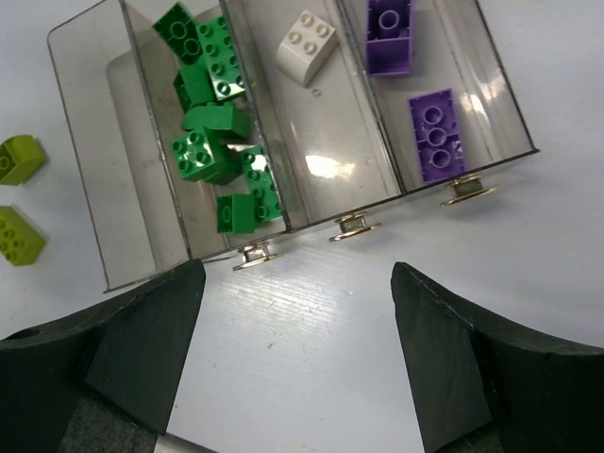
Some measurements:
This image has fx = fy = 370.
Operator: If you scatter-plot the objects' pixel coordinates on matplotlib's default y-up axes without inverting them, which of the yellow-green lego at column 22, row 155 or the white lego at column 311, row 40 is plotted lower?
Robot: the white lego
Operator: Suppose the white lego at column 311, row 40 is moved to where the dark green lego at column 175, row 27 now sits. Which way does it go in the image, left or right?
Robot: left
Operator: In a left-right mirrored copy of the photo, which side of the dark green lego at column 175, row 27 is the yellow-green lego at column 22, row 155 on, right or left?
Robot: right
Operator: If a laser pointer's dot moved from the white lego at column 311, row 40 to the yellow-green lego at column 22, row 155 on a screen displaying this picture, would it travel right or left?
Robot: left
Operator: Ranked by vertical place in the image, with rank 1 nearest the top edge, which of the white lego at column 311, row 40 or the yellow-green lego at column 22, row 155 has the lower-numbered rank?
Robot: the white lego
